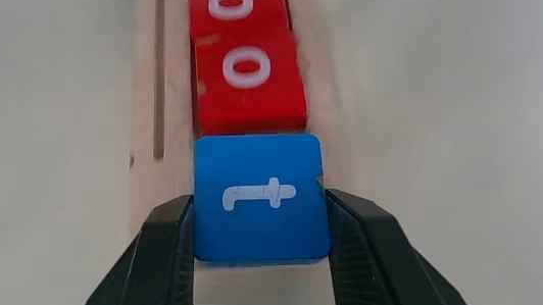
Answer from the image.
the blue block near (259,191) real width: 3.1 centimetres
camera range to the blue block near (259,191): 9.5 centimetres
